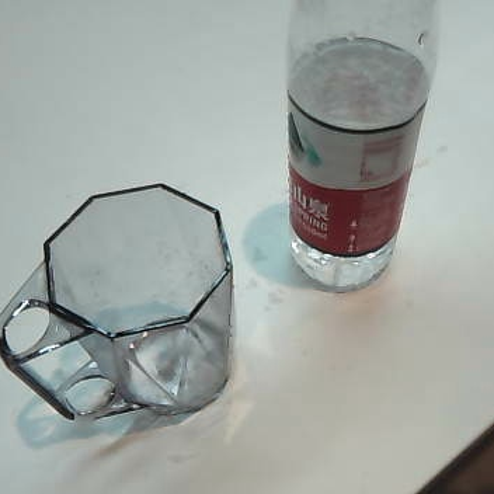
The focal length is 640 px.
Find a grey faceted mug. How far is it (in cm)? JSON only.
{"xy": [128, 299], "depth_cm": 35.7}
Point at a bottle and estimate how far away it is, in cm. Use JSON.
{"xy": [361, 32], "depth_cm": 25.9}
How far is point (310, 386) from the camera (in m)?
0.35
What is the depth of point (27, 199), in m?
0.42
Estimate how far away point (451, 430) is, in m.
0.34
